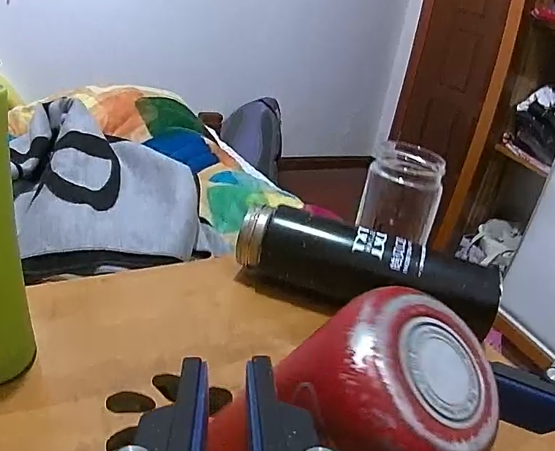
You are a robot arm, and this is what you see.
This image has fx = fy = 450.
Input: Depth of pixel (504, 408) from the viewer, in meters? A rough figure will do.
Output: approx. 0.13 m
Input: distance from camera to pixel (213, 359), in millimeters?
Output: approx. 274 mm
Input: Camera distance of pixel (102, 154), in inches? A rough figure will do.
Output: approx. 22 in
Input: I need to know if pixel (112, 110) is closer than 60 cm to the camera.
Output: no
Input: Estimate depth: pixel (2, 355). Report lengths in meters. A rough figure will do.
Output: approx. 0.21 m
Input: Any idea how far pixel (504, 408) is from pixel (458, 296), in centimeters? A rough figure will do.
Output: approx. 19 cm
